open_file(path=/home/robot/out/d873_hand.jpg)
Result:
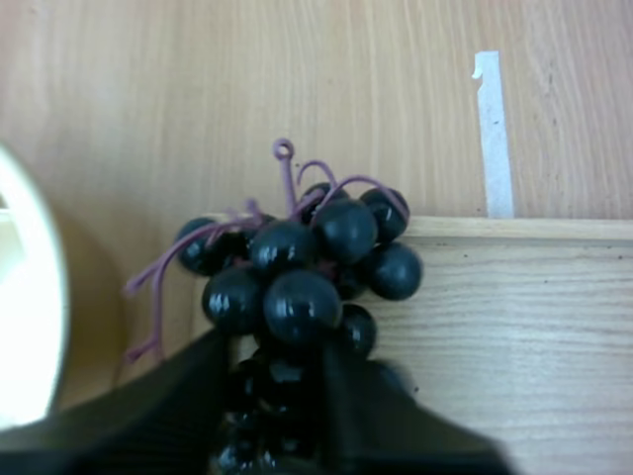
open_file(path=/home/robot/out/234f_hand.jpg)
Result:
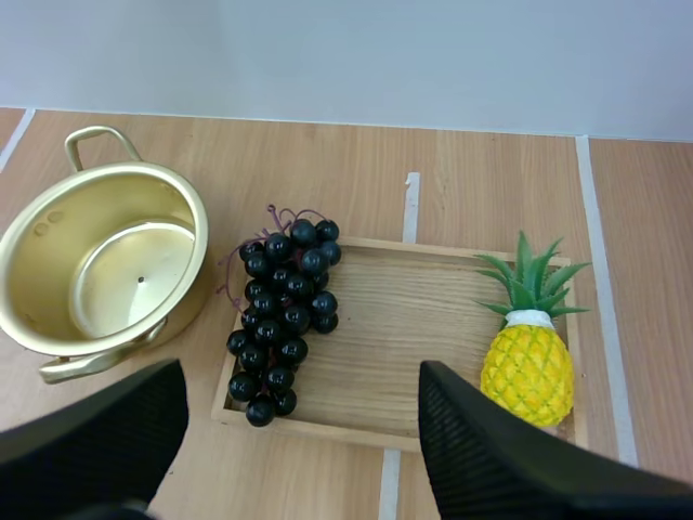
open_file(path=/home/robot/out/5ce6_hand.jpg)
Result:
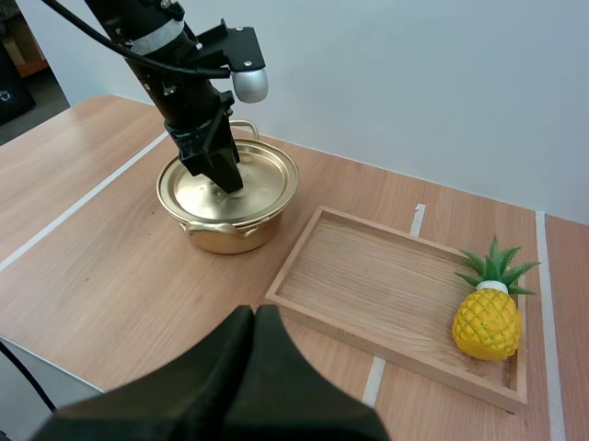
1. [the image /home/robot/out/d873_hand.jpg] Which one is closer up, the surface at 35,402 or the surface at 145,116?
surface at 35,402
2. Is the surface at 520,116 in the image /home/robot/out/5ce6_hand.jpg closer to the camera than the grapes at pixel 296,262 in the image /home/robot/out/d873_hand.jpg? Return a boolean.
false
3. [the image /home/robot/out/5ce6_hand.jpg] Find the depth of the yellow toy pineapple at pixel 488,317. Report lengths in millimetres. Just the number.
328
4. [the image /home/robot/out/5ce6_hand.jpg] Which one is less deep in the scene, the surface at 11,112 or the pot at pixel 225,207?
pot at pixel 225,207
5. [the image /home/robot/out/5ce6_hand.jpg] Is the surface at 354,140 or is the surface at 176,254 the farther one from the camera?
surface at 354,140
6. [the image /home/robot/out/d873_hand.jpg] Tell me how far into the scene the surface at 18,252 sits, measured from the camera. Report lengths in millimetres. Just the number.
182
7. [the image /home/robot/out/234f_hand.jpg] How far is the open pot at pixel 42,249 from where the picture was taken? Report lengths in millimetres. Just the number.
350
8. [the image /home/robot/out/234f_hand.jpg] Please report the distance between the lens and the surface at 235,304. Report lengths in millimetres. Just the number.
365
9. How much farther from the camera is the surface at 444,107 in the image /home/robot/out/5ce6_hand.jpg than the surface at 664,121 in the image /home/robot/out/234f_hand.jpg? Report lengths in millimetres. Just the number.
87
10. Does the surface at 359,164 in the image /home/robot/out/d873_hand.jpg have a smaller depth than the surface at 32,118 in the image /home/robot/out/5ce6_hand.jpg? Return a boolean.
true
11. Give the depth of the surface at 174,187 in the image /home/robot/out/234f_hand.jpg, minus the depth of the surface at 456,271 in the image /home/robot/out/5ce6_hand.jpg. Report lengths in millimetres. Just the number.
-87
